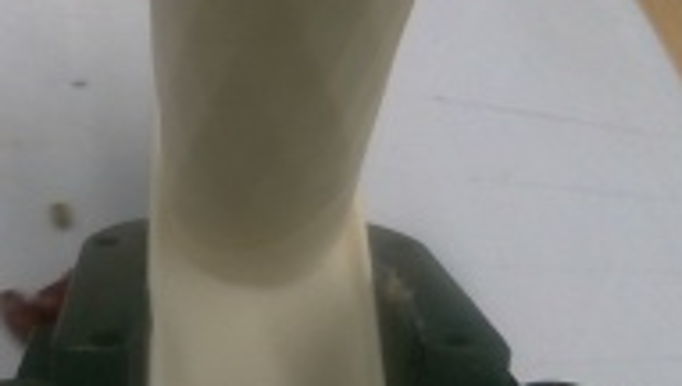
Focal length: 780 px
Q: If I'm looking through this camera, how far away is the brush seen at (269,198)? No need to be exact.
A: Roughly 9 cm.
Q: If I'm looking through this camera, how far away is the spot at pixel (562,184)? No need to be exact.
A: Roughly 27 cm.
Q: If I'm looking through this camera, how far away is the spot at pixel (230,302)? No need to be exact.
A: Roughly 9 cm.
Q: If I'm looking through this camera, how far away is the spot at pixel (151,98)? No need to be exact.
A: Roughly 19 cm.
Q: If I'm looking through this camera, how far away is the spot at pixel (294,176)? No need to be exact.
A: Roughly 9 cm.
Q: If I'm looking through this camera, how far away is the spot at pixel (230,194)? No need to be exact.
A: Roughly 9 cm.
